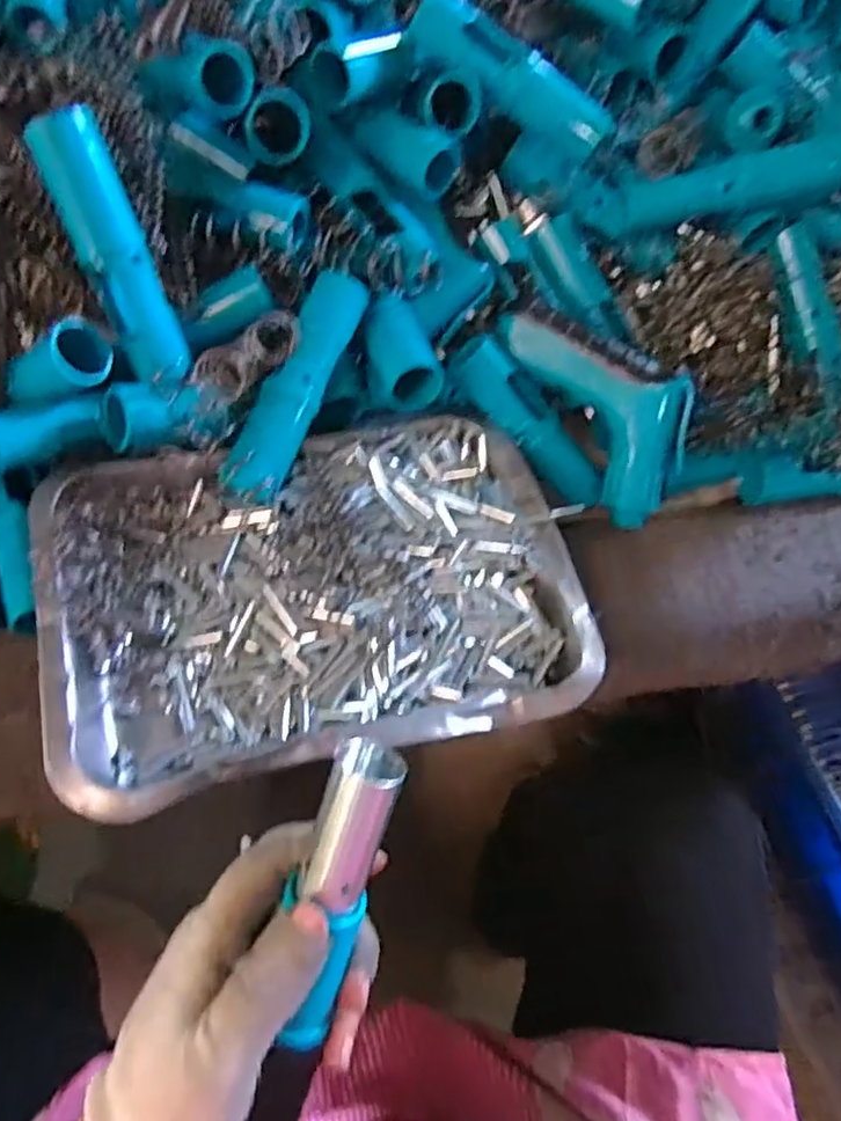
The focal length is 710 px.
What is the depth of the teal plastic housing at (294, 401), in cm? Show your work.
Edges: (349, 275), (242, 497)
Physical size ~ 12.5 cm
Size in the image = sqrt((349 - 242)**2 + (497 - 275)**2) = 246 px
Distance from the camera = focal length * physical size / size in the image = 710 * 12.5 / 246 = 36.1 cm
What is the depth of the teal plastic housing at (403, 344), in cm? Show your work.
Edges: (397, 294), (406, 411)
Physical size ~ 6.3 cm
Size in the image = sqrt((406 - 397)**2 + (411 - 294)**2) = 117 px
Distance from the camera = focal length * physical size / size in the image = 710 * 6.3 / 117 = 38.2 cm
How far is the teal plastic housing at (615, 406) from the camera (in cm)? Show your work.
Edges: (516, 313), (644, 523)
Physical size ~ 13.6 cm
Size in the image = sqrt((644 - 516)**2 + (523 - 313)**2) = 246 px
Distance from the camera = focal length * physical size / size in the image = 710 * 13.6 / 246 = 39.3 cm
